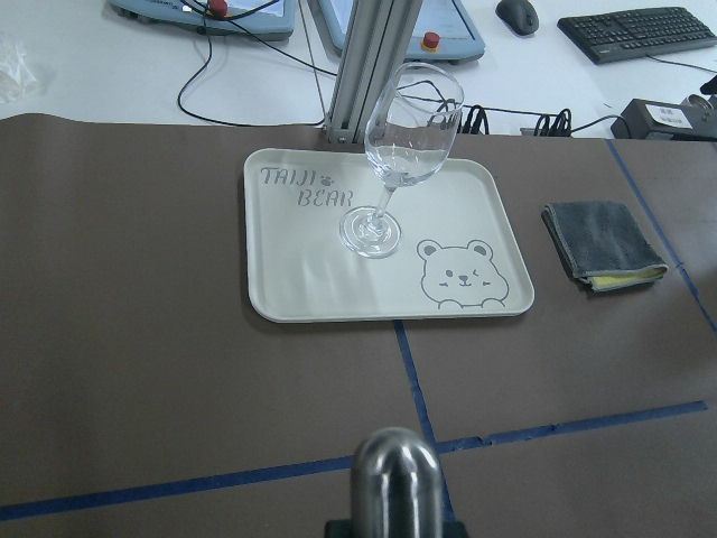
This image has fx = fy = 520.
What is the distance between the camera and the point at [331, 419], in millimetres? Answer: 459 millimetres
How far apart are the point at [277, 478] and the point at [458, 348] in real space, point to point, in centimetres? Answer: 21.6 centimetres
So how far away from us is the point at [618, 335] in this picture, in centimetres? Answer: 58.1 centimetres
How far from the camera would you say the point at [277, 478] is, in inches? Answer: 16.7 inches
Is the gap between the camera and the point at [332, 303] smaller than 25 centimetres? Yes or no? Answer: no
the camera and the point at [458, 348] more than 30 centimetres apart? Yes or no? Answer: yes
